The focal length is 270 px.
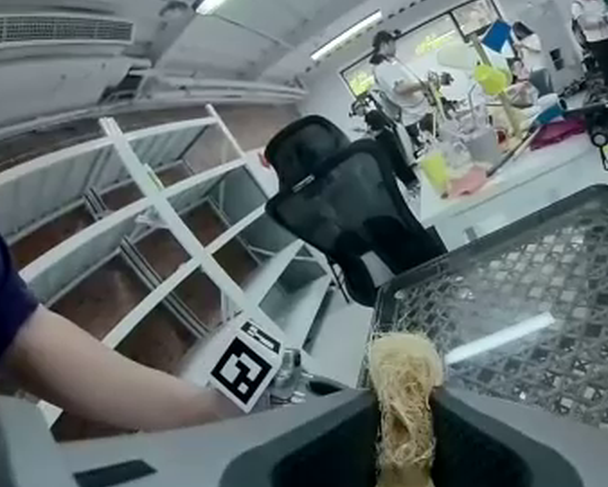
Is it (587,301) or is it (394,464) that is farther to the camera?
(587,301)

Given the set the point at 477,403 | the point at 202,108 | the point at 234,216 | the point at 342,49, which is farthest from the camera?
the point at 342,49

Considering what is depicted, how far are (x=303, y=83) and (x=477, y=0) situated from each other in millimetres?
3528

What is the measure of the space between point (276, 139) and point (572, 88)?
512.6 cm

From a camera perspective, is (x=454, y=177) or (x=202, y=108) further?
(x=202, y=108)

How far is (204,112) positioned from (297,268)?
2.05 metres

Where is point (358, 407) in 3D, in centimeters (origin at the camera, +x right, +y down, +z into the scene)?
(1.5, 5.6, 8.4)

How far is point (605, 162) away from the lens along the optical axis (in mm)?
301

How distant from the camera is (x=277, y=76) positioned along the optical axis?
415.6 centimetres

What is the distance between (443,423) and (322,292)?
2.27 metres

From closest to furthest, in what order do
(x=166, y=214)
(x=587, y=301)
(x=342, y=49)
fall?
(x=587, y=301)
(x=166, y=214)
(x=342, y=49)

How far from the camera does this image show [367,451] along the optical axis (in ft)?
0.27

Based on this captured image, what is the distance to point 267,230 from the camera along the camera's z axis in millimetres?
2504

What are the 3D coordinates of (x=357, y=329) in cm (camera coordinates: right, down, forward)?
(33.2, 58.2, 177.1)

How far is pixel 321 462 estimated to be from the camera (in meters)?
0.06

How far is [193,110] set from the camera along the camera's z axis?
2.92 m

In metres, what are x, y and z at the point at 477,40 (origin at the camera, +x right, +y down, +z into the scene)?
(0.402, -0.552, 0.516)

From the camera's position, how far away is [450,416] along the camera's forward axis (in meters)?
0.07

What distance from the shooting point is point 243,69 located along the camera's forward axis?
11.658 feet

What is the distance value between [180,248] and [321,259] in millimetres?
1123

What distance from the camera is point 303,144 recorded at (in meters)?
0.90

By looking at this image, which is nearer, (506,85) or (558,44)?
(506,85)

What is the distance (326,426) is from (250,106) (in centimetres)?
445.1
